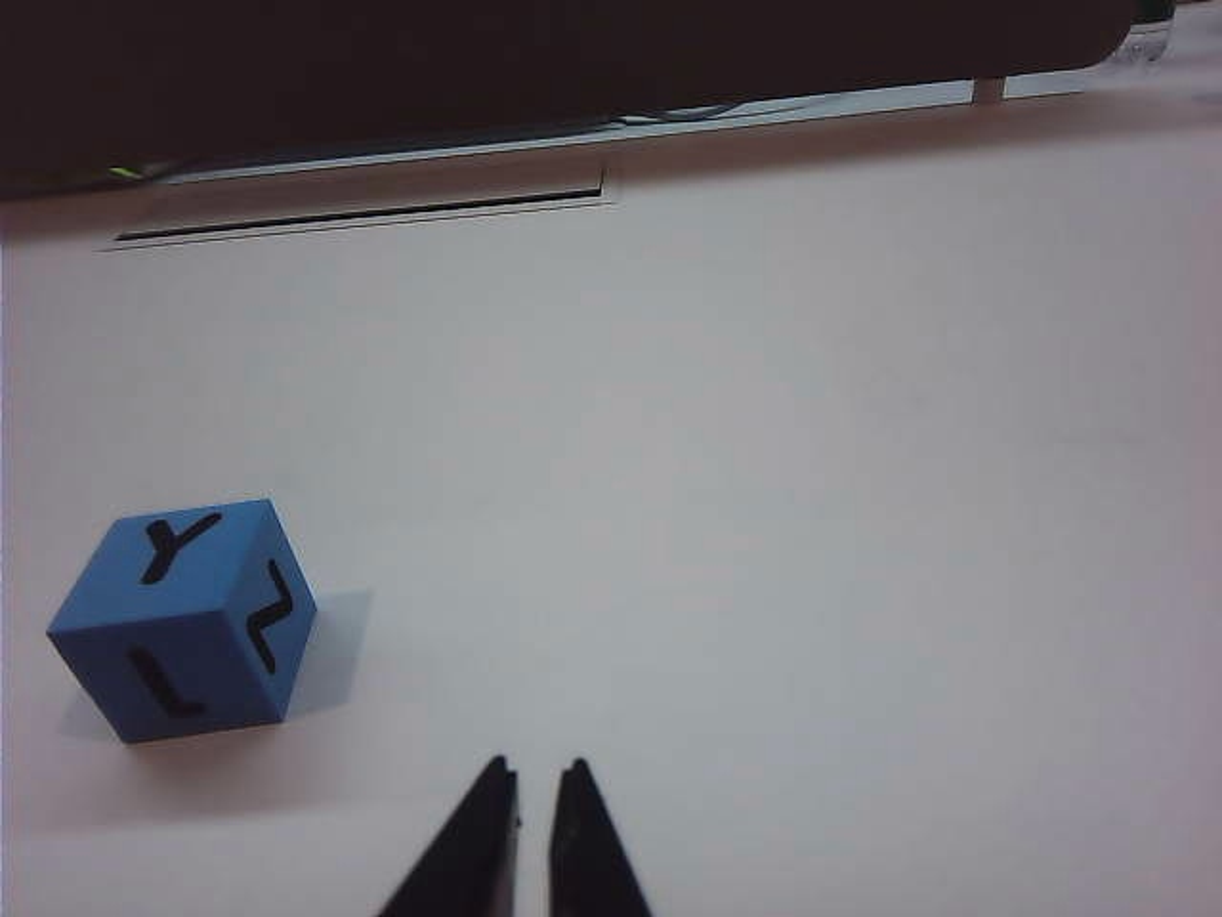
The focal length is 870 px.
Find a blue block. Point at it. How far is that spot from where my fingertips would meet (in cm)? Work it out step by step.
Where the fingertips would meet: at (540, 794), depth ≈ 9.6 cm
Blue block: at (180, 629), depth ≈ 24.0 cm
Forward = object depth - fingertip depth = 24.0 - 9.6 = 14.4 cm
Right of the fingertips ≈ -11.2 cm
Down from the fingertips ≈ 1.1 cm
Total distance = √(forward² + right² + down²) = √(14.4² + (-11.2)² + 1.1²) = 18.3 cm
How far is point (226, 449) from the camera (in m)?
0.402
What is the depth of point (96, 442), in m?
0.419
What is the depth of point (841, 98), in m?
0.768
